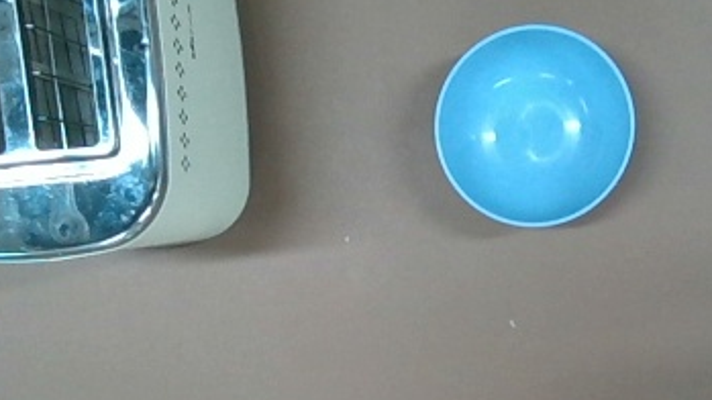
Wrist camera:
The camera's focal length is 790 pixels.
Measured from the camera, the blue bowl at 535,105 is 56.9 cm away.
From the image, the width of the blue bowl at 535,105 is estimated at 13.5 cm.
